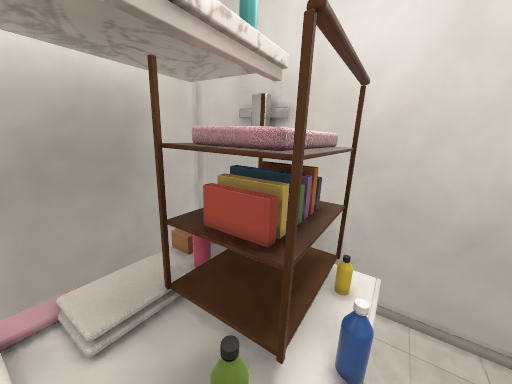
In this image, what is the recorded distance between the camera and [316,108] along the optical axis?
1314mm

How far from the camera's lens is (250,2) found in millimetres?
849

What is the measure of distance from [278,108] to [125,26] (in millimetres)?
958

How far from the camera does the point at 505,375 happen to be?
1012mm

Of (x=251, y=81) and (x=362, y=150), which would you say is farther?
(x=251, y=81)

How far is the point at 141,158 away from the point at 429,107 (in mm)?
1708

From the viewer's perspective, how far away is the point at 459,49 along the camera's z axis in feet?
3.088

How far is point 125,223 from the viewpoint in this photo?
1.516m

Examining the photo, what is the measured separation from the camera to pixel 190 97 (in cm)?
178.6

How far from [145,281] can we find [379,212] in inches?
46.91

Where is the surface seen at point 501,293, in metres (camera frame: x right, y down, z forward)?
(1.141, 0.472, 1.014)

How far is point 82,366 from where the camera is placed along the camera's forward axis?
0.503 meters

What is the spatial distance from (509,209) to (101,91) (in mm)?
2132

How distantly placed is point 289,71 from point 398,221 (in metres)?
1.089

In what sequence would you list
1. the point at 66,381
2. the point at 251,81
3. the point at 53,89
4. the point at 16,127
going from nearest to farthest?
the point at 66,381 → the point at 16,127 → the point at 53,89 → the point at 251,81

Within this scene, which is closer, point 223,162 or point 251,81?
point 251,81

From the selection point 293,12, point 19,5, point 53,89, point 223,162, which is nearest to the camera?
point 19,5

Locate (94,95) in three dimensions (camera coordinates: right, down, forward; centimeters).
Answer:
(-92.2, -55.1, 124.5)

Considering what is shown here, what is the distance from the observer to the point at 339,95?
1232 millimetres

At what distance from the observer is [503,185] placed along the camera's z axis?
3.100 feet

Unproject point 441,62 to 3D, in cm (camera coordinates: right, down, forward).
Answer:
(83.3, -58.1, 97.9)

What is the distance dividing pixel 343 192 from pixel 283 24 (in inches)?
42.72

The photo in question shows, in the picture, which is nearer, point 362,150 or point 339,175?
point 362,150
